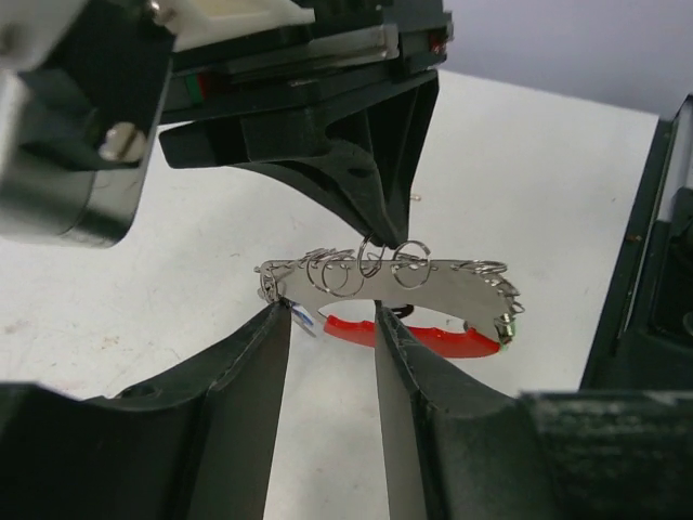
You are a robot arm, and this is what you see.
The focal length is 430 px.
I want the depth gap: how far behind the point at 135,400 is the point at 502,108?
[A] 50.4 centimeters
[B] 35.7 centimeters
A
From where the camera sits, does the point at 141,252 lie nearer than the point at 257,496?
[A] No
[B] Yes
A
Is the point at 214,76 less than 20 centimeters out from the lens?
[A] No
[B] Yes
B
I'd like the distance from the camera to the point at 428,387.
[A] 3.7 centimeters
[B] 7.9 centimeters
B
